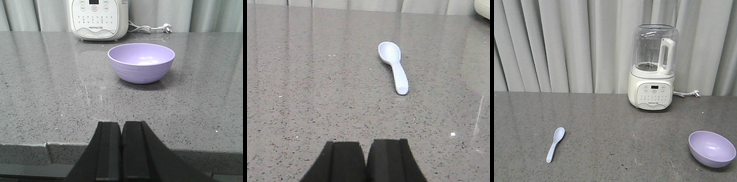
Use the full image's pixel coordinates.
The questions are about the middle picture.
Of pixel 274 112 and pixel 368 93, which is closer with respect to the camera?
pixel 274 112

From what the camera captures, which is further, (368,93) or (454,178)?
(368,93)

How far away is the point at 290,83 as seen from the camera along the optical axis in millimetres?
423

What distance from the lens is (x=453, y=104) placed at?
0.403 metres

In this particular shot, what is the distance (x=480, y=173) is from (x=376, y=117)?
0.124m

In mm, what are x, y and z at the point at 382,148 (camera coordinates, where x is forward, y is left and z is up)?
(103, -5, -19)

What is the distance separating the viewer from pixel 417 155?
12.04 inches

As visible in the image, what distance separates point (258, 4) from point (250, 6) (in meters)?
0.032

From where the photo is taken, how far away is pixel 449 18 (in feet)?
2.677

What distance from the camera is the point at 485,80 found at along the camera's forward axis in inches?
18.76

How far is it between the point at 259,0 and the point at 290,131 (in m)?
0.585

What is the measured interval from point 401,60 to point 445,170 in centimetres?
26.8

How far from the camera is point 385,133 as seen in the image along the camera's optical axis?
33.3cm

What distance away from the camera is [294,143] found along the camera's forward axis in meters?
0.307

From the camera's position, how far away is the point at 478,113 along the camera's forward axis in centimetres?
38.5

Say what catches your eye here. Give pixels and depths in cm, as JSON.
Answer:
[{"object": "pale blue-white spoon", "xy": [394, 59], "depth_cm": 48.4}]

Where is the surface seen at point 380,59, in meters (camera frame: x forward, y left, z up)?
(0.523, -0.020, 0.052)

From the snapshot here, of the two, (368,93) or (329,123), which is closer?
(329,123)
